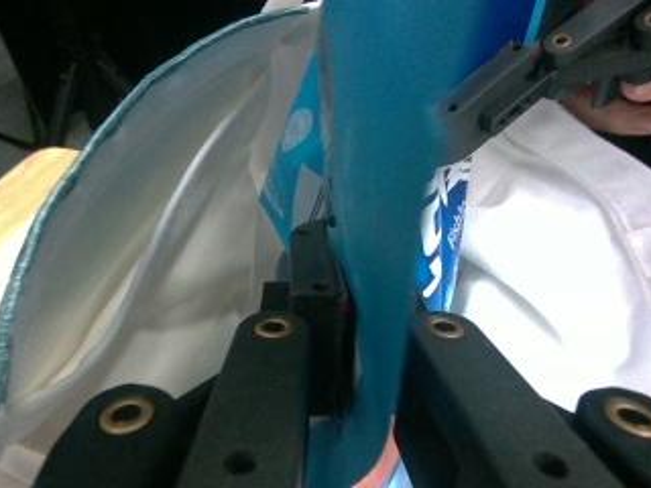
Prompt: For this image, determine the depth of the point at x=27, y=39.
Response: Looks like 103.5 cm.

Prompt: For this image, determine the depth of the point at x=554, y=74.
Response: Looks like 13.9 cm.

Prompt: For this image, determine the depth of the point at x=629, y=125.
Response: Looks like 20.9 cm.

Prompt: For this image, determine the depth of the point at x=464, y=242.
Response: Looks like 23.2 cm.

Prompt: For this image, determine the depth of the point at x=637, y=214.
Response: Looks like 22.2 cm.

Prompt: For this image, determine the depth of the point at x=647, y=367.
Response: Looks like 21.2 cm.

